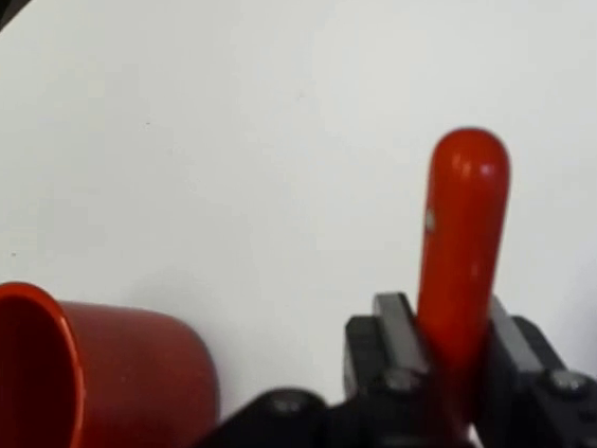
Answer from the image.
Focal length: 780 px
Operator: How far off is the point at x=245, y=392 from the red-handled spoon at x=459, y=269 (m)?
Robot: Close to 0.200 m.
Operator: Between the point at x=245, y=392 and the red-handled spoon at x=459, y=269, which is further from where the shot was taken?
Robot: The point at x=245, y=392 is deeper.
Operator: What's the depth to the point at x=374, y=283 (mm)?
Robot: Somewhere near 296 mm.
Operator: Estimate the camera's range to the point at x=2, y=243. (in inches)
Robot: Looks like 17.3 in.
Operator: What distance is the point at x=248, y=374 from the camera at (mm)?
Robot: It's about 325 mm away.
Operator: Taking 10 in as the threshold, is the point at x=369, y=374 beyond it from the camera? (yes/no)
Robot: no
